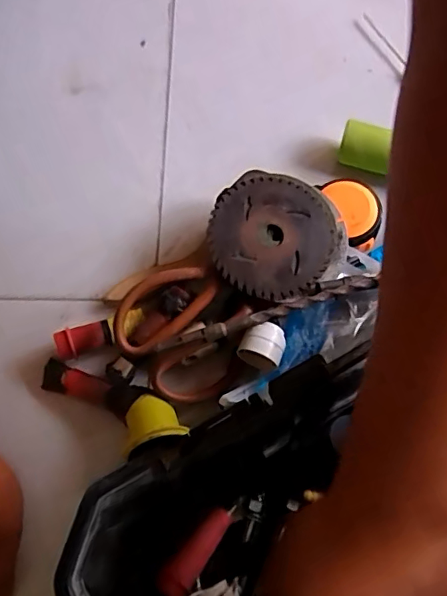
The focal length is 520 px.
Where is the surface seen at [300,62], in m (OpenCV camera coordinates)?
(0.088, -0.263, 0.579)

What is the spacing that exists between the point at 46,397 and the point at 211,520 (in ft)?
0.56

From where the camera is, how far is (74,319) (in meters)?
0.46

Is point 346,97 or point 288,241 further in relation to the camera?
point 346,97

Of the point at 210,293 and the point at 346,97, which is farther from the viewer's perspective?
the point at 346,97

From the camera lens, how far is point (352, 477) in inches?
9.43

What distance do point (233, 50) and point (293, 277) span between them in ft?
1.03

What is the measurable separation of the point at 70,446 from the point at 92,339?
0.296 feet

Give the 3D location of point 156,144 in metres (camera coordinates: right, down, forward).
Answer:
(-0.066, -0.154, 0.533)

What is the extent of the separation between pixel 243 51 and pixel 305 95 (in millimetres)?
93

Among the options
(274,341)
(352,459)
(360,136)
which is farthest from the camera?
(360,136)

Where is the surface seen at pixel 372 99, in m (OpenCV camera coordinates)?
(0.158, -0.210, 0.540)

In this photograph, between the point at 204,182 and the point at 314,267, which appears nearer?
the point at 314,267

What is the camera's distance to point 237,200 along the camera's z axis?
0.43 metres

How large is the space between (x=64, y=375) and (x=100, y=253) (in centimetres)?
12.1

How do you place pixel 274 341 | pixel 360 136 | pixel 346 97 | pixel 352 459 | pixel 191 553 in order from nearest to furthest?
pixel 352 459
pixel 191 553
pixel 274 341
pixel 360 136
pixel 346 97

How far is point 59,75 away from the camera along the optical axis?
0.56m

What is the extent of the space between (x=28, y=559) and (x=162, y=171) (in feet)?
1.17

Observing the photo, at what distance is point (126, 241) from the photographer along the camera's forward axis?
49.3cm

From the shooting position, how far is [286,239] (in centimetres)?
42.5

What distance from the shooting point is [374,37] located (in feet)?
1.86

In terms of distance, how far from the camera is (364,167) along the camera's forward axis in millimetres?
483

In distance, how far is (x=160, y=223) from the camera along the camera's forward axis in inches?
19.54
